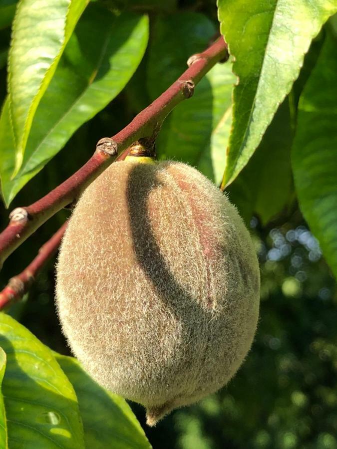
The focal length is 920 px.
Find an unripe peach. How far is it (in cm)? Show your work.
Position in the image: (158, 284)
Edges: (142, 164), (172, 407)
Apparent span = √((172 − 142)² + (407 − 164)²) = 245 px
Actual span ≈ 4.7 cm
Depth = focal length × actual span / apparent span = 920 × 4.7 / 245 = 17.6 cm
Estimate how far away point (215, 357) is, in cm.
17.7
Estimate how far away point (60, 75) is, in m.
0.211
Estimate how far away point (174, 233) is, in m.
0.176
